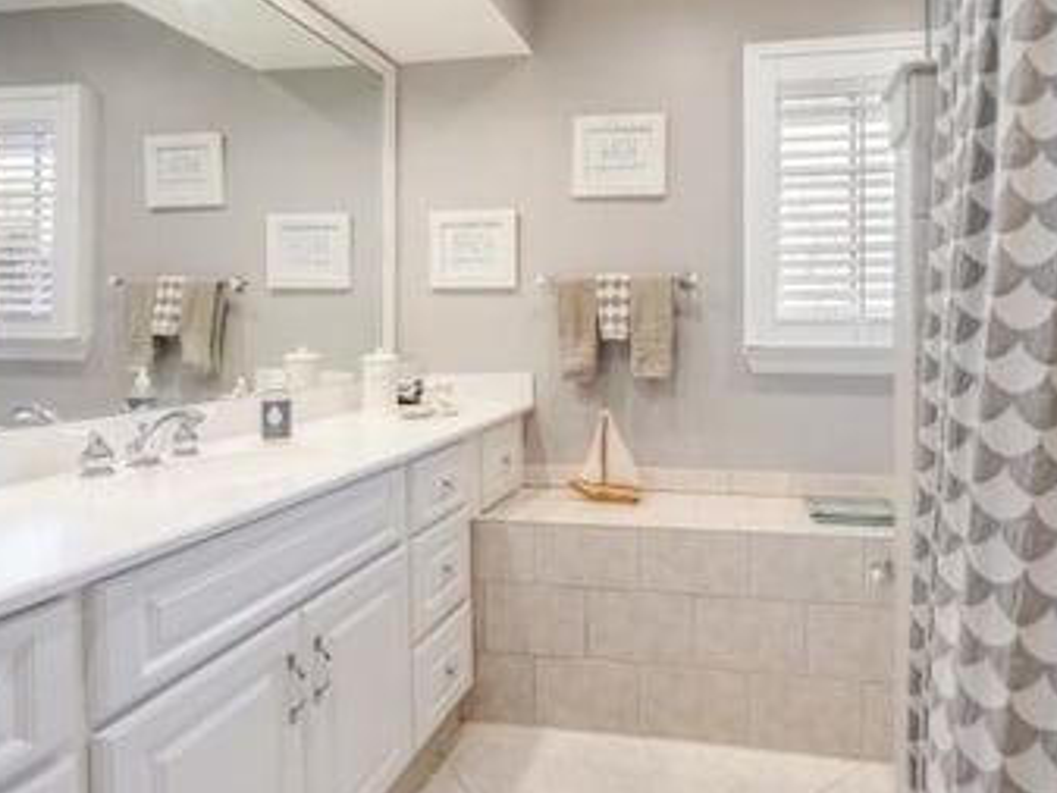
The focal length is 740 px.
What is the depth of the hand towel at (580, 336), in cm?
258.0
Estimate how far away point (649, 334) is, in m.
2.53
